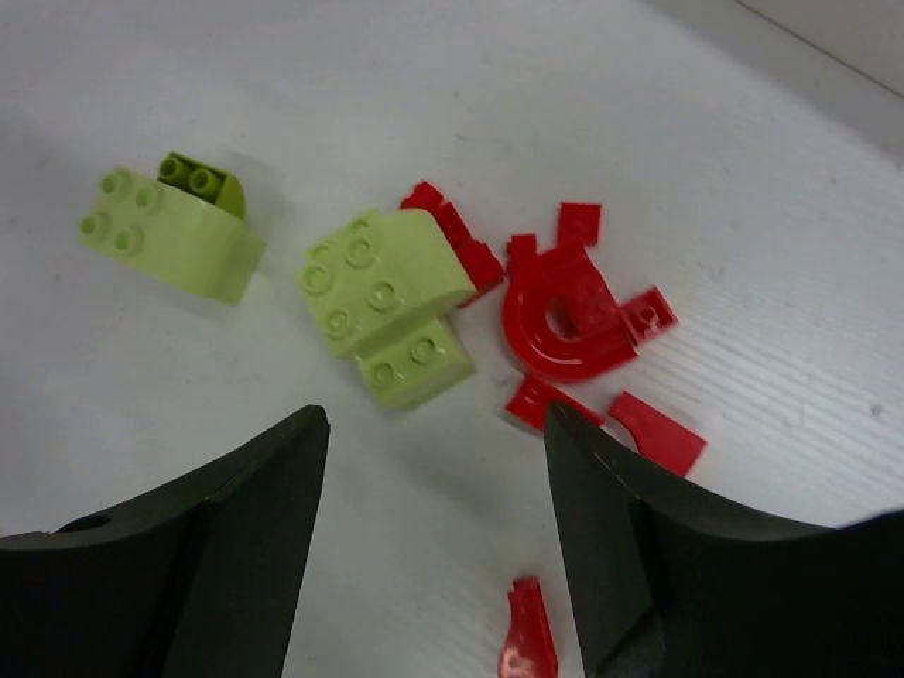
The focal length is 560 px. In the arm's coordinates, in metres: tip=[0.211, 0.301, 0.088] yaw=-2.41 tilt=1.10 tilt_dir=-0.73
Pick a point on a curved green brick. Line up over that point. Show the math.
Curved green brick: at (146, 225)
Spot straight below the gripper: (478, 430)
Offset right in the image ≈ -0.105 m
Offset up in the image ≈ 0.069 m
Image right, in the arm's axes = (cos(yaw), sin(yaw)) = (cos(-2.41), sin(-2.41)) = (-0.744, -0.668)
Image up, in the arm's axes = (-sin(yaw), cos(yaw)) = (0.668, -0.744)
Move = offset right × image right + offset up × image up = -0.105 × (-0.744, -0.668) + 0.069 × (0.668, -0.744) = (0.124, 0.019) m
Goal = tip + move = (0.211, 0.301) + (0.124, 0.019) = (0.335, 0.320) m
Length of the move = √(0.124² + 0.019²) = 0.125 m
Lined up before the move (within 0.02 m)? 0.125 ≥ 0.02, so no
